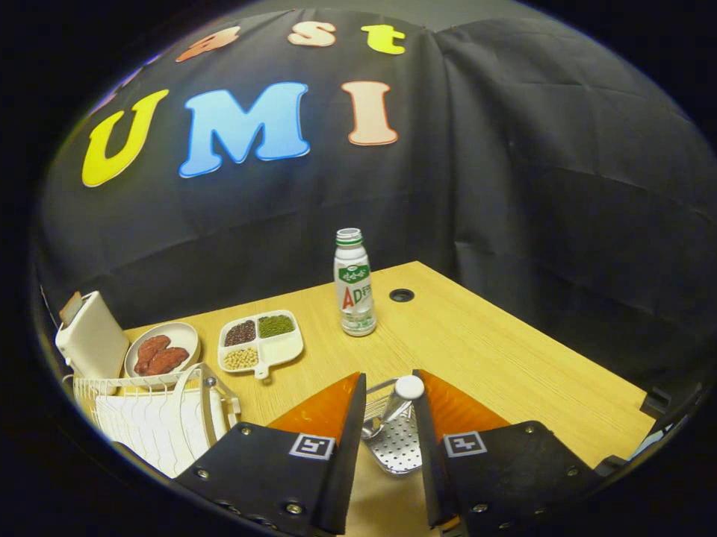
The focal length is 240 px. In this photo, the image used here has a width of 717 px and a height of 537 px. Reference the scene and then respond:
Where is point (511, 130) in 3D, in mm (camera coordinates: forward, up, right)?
(543, 520, 463)

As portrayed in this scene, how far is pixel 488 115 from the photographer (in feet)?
1.92

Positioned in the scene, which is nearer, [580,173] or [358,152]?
[580,173]

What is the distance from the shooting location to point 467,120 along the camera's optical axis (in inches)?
25.76

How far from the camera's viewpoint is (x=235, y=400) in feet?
0.90

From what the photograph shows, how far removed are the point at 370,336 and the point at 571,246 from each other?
2.068ft

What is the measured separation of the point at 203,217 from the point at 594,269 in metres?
1.08

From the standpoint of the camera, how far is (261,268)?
2.188ft

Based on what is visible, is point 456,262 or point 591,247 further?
point 456,262

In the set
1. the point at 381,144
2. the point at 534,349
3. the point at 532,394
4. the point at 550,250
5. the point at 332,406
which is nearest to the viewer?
the point at 332,406

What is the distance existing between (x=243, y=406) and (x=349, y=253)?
0.31m

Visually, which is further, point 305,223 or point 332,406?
point 305,223

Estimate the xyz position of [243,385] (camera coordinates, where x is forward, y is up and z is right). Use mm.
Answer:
(315, -206, -191)

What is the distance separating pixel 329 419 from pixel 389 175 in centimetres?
78.9

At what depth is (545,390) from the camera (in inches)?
8.64

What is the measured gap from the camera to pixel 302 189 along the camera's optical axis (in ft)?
2.14

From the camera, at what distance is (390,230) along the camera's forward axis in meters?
0.81

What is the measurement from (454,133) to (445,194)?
11.13 inches

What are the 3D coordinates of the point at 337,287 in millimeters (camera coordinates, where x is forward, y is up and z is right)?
(388, -34, -34)

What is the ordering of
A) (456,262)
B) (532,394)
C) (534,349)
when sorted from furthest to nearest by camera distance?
(456,262), (534,349), (532,394)

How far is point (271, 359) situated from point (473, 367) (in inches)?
12.49

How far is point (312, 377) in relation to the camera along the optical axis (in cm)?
33.2

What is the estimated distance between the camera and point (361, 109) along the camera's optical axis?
623 millimetres
